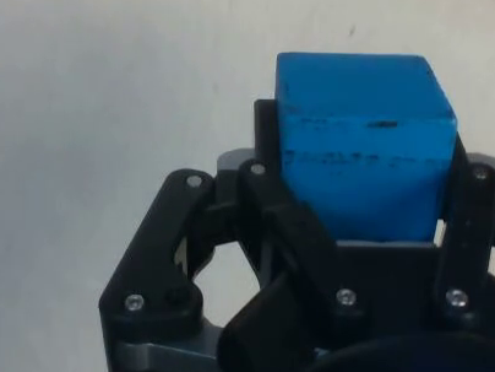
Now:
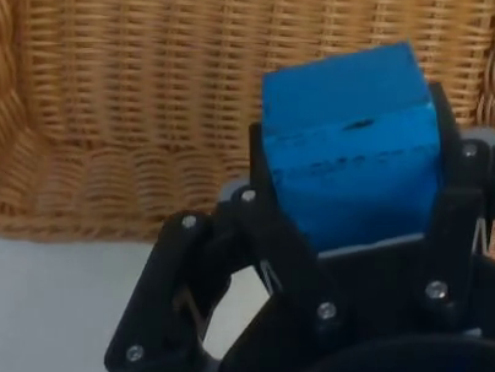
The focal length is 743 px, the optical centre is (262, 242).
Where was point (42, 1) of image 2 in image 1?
out of view
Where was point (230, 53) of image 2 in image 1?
out of view
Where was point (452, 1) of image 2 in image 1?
out of view
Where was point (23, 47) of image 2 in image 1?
out of view
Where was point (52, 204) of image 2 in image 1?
out of view
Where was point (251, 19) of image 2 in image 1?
out of view
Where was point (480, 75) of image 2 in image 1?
out of view
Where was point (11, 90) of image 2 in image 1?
out of view
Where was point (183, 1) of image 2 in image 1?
out of view
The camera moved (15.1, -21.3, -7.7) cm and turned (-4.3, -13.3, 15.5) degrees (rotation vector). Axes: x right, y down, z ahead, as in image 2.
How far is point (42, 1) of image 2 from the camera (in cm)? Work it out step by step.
Match in image 1: out of view, so can't triangulate
Depth by eye: about 36.0 cm
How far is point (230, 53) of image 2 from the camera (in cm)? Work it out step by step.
Match in image 1: out of view, so can't triangulate
Depth by eye: about 37.9 cm
